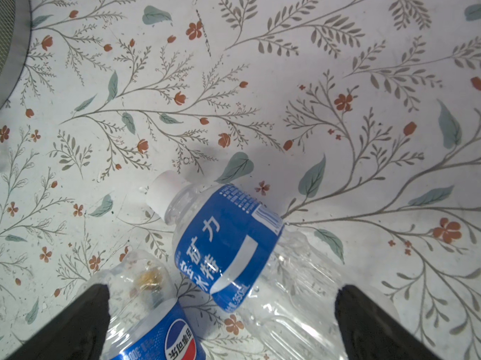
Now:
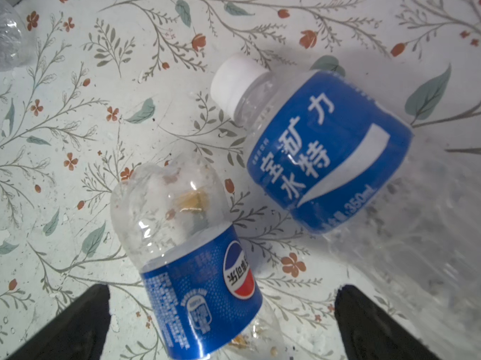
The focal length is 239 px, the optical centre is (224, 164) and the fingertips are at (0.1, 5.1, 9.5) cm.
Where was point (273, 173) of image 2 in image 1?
[188, 273]
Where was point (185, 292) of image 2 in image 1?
out of view
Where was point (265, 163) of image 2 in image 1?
[182, 267]
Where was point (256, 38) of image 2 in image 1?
[186, 141]
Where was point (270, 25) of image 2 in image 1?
[195, 130]
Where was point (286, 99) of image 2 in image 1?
[190, 221]
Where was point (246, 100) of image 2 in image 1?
[172, 207]
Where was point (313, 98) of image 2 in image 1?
[206, 221]
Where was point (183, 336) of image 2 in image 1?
out of view
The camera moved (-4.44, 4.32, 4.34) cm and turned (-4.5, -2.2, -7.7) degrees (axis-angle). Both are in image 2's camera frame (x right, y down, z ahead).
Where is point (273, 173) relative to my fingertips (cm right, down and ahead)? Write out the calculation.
Match in image 1: (188, 273)
Lens distortion: small
With the camera's turn undone = (188, 273) rotated by (4.5, 2.2, 7.7) degrees = (186, 246)
Shift in x = 186 - 273 = -87 px
Pixels from centre = 186 - 224 = -38 px
Depth = (focal length × move right - pixels from centre × move ahead) / shift = (239 × (-4.44) - (-38) × 4.34) / (-87) = (-1061.16 - (-164.92)) / (-87) = -896.24 / (-87) = 10.3 cm
Right of the camera = (x - centre x) × depth / focal length = (273 - 224) × 10.3 / 239 = 2.1 cm
Down from the camera = (y - centre y) × depth / focal length = (173 - 164) × 10.3 / 239 = 0.4 cm
From the fingertips = (right, down, depth) - fingertips = (2.1, 0.4, 10.3) - (0.1, 5.1, 9.5) = (2.0, -4.7, 0.8) cm
If I closed now, would that point be between the fingertips? no
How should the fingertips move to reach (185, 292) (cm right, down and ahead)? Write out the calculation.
Match in image 1: out of view, so can't triangulate
Depth ≈ 11.2 cm
Right of the camera ≈ -1.8 cm
Down from the camera ≈ 5.6 cm
From the fingertips = (right, down, depth) - fingertips = (-1.8, 5.6, 11.2) - (0.1, 5.1, 9.5) = (-1.9, 0.5, 1.7) cm
If I closed now, would that point be between the fingertips? maybe
